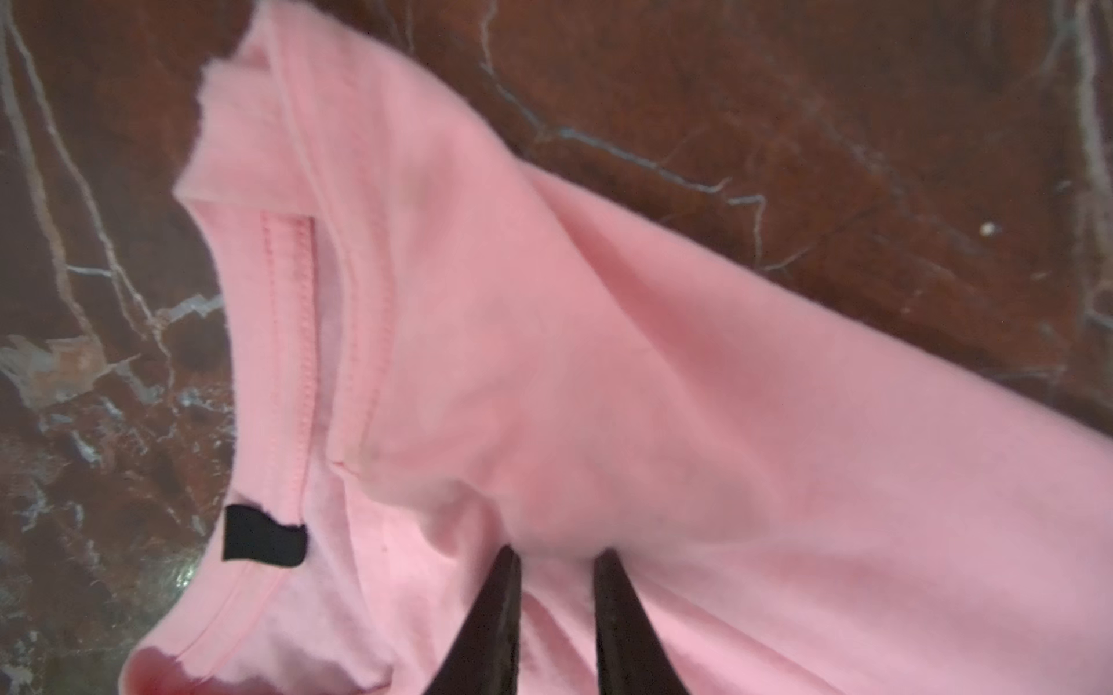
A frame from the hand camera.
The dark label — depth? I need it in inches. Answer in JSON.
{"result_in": 4.2}

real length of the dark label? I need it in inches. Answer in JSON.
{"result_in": 1.0}

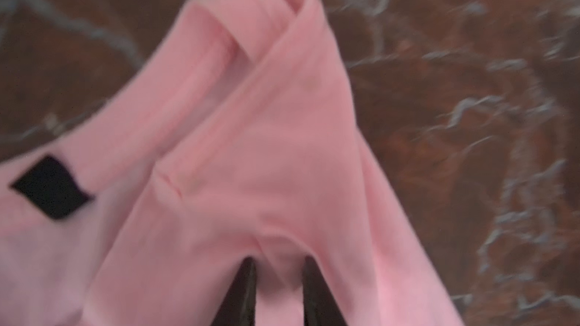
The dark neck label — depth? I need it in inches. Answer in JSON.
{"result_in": 3.6}

